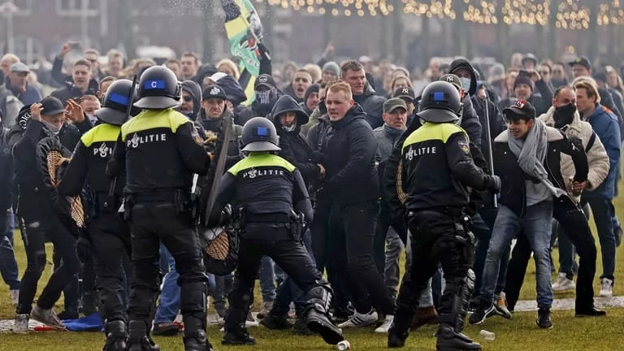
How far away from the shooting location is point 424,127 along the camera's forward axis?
34.3 ft

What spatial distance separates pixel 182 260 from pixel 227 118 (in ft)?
3.58

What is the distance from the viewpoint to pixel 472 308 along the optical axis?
1274 cm

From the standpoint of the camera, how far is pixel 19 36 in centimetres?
7519

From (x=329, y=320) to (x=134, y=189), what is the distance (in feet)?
6.36

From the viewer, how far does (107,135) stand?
10.2 metres

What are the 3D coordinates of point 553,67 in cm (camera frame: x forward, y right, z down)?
(2309, 398, -179)

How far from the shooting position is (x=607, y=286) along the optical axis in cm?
1381

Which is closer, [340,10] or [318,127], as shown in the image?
[318,127]

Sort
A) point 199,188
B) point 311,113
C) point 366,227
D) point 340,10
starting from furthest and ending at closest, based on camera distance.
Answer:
point 340,10, point 311,113, point 366,227, point 199,188

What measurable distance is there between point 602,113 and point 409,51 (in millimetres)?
52587

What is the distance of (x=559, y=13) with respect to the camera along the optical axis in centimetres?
5109

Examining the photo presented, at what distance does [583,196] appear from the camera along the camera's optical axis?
14.0 meters

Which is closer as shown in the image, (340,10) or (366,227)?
(366,227)

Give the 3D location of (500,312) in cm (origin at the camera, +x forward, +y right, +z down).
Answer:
(1260, 170, 123)

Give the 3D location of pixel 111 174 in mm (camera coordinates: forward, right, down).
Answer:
(9930, -1417, -9)

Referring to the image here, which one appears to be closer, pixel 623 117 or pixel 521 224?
pixel 521 224

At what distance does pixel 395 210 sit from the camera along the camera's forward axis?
10.9 metres

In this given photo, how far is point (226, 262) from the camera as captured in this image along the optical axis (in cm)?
1084

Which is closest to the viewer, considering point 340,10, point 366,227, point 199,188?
point 199,188

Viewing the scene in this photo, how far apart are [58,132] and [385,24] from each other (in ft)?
143

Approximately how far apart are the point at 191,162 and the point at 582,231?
168 inches

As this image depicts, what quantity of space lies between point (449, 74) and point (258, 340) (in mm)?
2749
